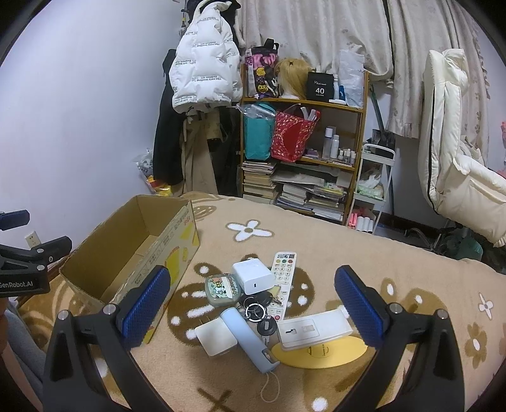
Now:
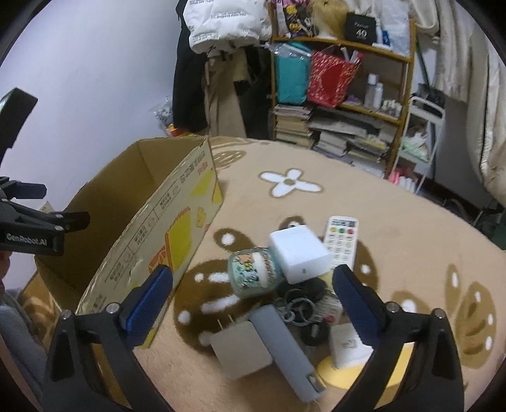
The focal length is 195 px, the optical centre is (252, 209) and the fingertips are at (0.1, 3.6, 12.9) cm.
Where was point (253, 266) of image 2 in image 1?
[222, 284]
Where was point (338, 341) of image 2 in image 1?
[282, 330]
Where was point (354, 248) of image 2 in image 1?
[292, 272]
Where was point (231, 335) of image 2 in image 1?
[208, 327]
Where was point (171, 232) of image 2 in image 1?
[168, 261]
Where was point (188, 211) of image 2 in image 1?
[178, 249]
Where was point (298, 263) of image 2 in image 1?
[250, 279]
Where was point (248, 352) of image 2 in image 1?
[220, 338]
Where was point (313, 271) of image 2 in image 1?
[261, 286]
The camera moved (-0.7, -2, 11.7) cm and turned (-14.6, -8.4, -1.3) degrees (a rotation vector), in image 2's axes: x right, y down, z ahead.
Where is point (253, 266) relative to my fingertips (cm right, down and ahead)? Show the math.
Same point in image 1: (222, 284)
Lens distortion: too large to triangulate
Estimated depth: about 20.3 cm
Right of the camera: about 0.1 cm
Down from the camera: about 6.1 cm
From the fingertips = (right, down, depth) - fingertips = (0.1, 6.1, 20.3) - (0.1, 3.6, 12.9) = (0.0, 2.5, 7.4) cm
If I closed now, would that point be between the fingertips? no
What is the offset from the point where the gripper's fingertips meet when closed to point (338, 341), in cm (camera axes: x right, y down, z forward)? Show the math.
Same point in image 1: (282, 330)
Lens distortion: too large to triangulate
Estimated depth: about 14.2 cm
Right of the camera: about 8.2 cm
Down from the camera: about 12.6 cm
From the fingertips = (right, down, depth) - fingertips = (8.2, 12.6, 14.2) - (0.1, 3.6, 12.9) = (8.1, 9.0, 1.3) cm
If I closed now, would that point be between the fingertips? no
